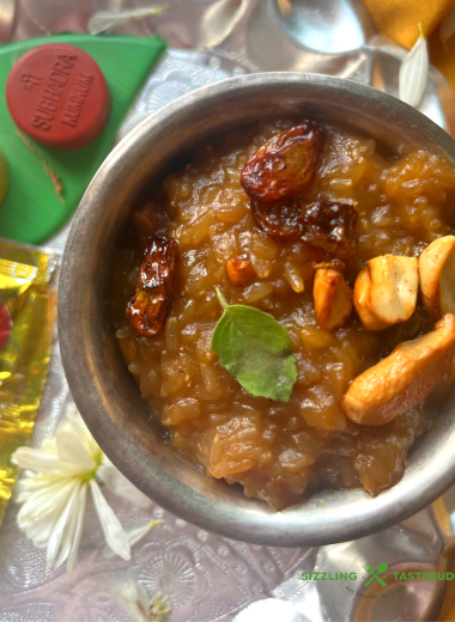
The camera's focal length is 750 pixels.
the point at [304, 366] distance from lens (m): 0.126
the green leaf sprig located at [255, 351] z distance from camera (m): 0.125
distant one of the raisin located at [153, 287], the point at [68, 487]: point at [68, 487]
